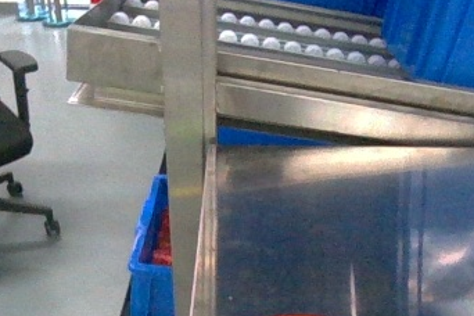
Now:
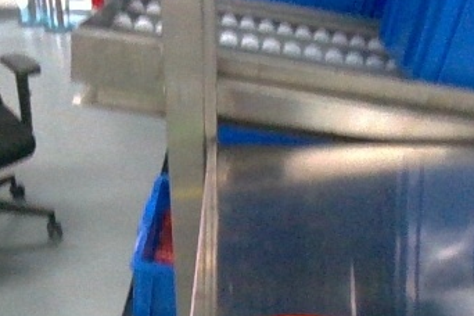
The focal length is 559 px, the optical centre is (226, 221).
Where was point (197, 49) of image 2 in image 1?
[196, 47]
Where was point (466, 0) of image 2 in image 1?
out of view
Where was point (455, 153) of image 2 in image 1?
[459, 155]
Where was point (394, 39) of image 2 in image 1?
[396, 37]
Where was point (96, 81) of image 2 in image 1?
[93, 78]
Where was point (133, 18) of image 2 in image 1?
[131, 15]
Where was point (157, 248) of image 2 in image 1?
[155, 248]
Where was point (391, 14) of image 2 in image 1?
[394, 12]
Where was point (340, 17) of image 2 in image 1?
[341, 14]
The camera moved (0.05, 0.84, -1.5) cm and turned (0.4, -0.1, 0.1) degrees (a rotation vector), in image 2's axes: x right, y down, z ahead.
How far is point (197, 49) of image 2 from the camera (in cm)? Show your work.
Match in image 1: (196, 47)
Lens distortion: small
With the camera's turn undone = (196, 47) rotated by (-0.4, 0.1, -0.1) degrees = (197, 51)
Disparity in y = 51 − 49 = 2 px, too small to triangulate
Depth ≈ 67.4 cm
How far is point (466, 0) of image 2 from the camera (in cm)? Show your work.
Match in image 1: out of view, so can't triangulate
Depth ≈ 73.7 cm
